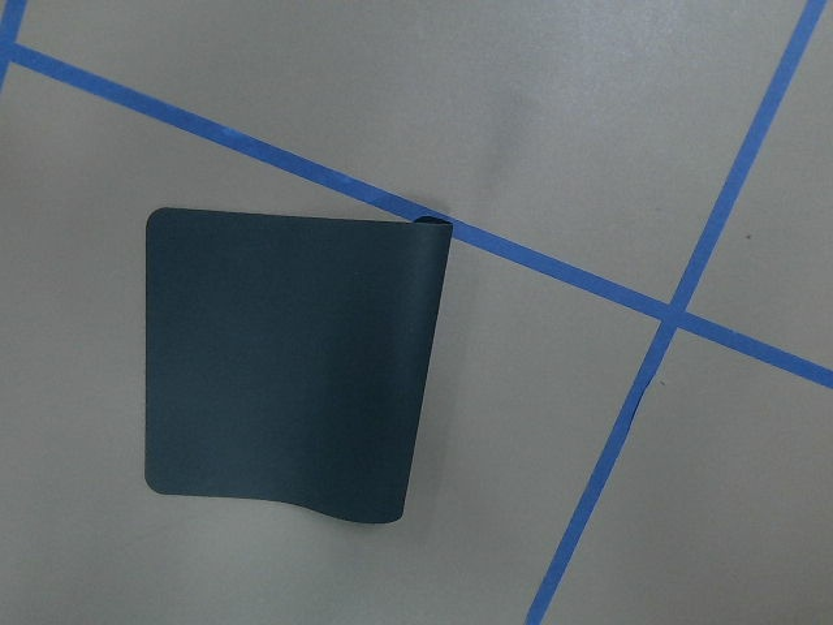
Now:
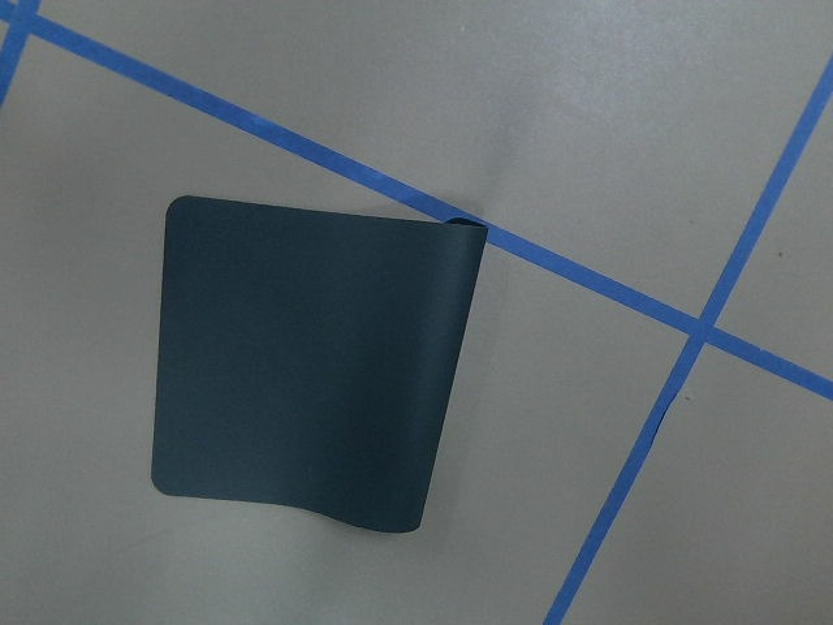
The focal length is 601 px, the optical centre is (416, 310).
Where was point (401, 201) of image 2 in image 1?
[369, 202]
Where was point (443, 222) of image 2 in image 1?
[411, 221]
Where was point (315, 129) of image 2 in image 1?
[283, 137]
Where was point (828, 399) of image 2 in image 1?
[806, 379]
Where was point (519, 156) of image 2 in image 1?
[483, 153]
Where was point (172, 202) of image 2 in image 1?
[151, 214]
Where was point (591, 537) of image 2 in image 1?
[573, 523]
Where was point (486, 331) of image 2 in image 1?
[458, 325]
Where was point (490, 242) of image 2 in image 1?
[457, 238]
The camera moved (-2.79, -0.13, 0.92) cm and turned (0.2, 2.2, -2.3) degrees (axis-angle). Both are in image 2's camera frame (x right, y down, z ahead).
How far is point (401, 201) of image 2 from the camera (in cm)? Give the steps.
In image 1: (369, 202)
Lens distortion: small
Without the rotation = (369, 202) rotated by (-0.2, -2.2, 2.3) degrees = (350, 202)
Shift in x = 350 − 401 = -51 px
Pixels from centre = 350 − 416 = -66 px
Depth = (focal length × move right − pixels from centre × move ahead) ÷ shift = (601 × (-2.79) − (-66) × 0.92) ÷ (-51) = (-1676.79 − (-60.72)) ÷ (-51) = -1616.07 ÷ (-51) = 31.7 cm
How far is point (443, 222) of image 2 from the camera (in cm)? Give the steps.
In image 1: (411, 221)
Lens distortion: small
Without the rotation = (411, 221) rotated by (-0.2, -2.2, 2.3) degrees = (391, 222)
Shift in x = 391 − 443 = -52 px
Pixels from centre = 391 − 416 = -25 px
Depth = (focal length × move right − pixels from centre × move ahead) ÷ shift = (601 × (-2.79) − (-25) × 0.92) ÷ (-52) = (-1676.79 − (-23)) ÷ (-52) = -1653.79 ÷ (-52) = 31.8 cm
